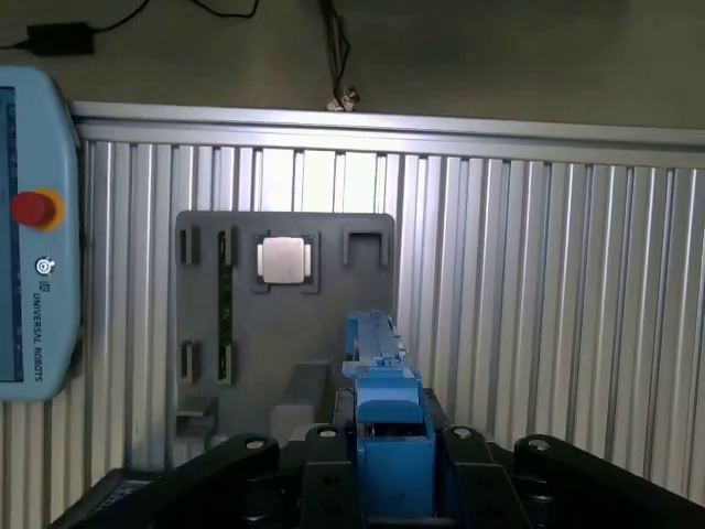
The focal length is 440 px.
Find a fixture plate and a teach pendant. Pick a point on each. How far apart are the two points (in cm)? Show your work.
Fixture plate: at (210, 332), depth ≈ 41.1 cm
Teach pendant: at (33, 231), depth ≈ 37.3 cm
Gap in the image plane ≈ 17.1 cm
Depth gap = 41.1 − 37.3 = 3.8 cm
Distance = √(gap in the image plane² + depth gap²) = √(17.1² + 3.8²) = 17.5 cm
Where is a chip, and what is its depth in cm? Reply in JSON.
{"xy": [284, 261], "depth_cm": 39.5}
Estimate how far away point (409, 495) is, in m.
0.109
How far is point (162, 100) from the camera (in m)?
1.220
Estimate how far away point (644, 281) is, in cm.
41.8
